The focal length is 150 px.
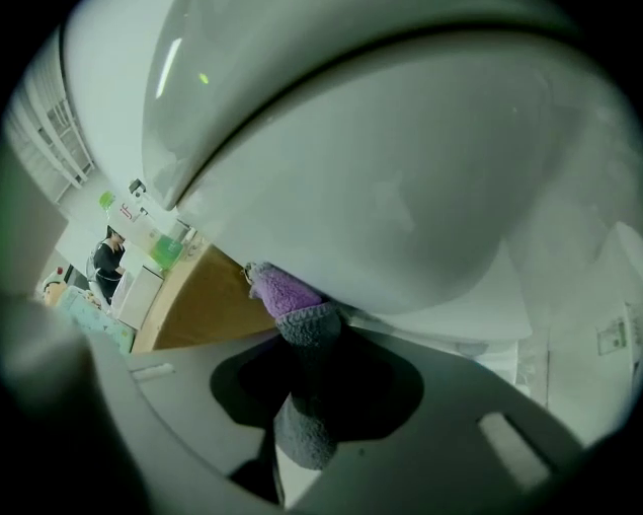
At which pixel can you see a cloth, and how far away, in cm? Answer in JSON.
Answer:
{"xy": [284, 295], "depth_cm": 8.8}

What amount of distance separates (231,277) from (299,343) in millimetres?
112

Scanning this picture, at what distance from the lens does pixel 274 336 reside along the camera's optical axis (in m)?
0.083

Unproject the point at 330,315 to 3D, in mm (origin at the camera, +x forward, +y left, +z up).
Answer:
(84, -5, -33)

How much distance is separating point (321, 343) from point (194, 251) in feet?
0.666

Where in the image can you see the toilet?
(381, 181)

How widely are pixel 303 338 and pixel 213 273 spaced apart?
0.116 meters

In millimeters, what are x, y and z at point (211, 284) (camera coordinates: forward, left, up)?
(132, 110, -28)

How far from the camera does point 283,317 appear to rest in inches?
3.27

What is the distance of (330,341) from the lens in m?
0.082

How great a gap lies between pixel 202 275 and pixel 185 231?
248 millimetres

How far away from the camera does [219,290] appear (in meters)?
0.139

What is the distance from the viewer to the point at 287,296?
87 mm

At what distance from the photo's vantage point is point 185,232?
27.1 cm

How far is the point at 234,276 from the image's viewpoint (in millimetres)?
152

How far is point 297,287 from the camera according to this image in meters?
0.090
